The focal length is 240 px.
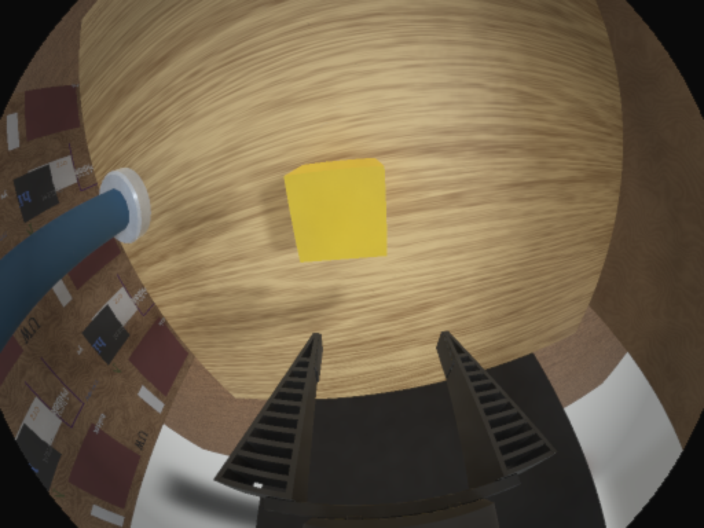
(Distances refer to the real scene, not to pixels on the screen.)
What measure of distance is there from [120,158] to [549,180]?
0.47 metres

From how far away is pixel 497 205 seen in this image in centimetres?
19.5

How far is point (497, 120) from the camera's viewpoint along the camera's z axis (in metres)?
0.15

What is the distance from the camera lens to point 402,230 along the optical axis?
8.28 inches

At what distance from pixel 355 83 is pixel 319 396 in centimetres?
43.1

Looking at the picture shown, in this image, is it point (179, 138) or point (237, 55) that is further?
point (179, 138)

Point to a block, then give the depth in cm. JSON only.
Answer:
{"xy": [338, 209], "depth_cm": 14.0}

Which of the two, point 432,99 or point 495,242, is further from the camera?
point 495,242

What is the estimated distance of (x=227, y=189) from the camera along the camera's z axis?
188 mm

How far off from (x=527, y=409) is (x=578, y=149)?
1.757 ft

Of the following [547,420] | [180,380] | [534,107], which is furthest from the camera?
[180,380]

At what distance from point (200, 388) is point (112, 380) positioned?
1923 millimetres

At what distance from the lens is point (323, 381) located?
334 millimetres

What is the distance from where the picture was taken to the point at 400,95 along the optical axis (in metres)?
0.15

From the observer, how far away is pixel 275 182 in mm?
187

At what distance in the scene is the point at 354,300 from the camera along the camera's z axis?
251 millimetres

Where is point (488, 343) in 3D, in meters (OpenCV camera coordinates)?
(0.203, 0.117, 0.297)

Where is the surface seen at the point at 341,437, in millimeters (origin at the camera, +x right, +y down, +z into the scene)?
(-24, 404, 446)
